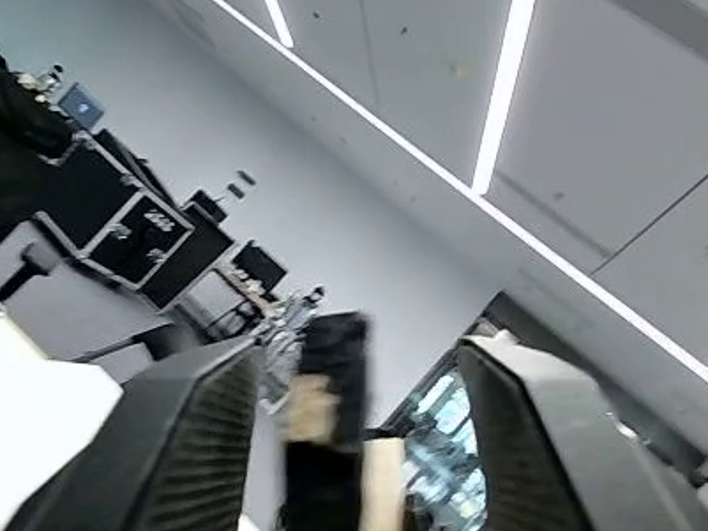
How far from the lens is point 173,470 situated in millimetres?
62

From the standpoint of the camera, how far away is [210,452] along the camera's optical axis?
73 mm

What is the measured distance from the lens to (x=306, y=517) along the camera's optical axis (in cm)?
9.0

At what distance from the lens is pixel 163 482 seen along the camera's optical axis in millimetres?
59

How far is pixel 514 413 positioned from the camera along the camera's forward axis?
0.07m

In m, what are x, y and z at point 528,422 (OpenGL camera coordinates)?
(0.022, -0.020, -0.066)

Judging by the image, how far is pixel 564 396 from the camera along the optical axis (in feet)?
0.22

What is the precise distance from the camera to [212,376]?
0.246ft

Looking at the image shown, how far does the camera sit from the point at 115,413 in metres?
0.07

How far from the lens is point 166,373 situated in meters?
0.07
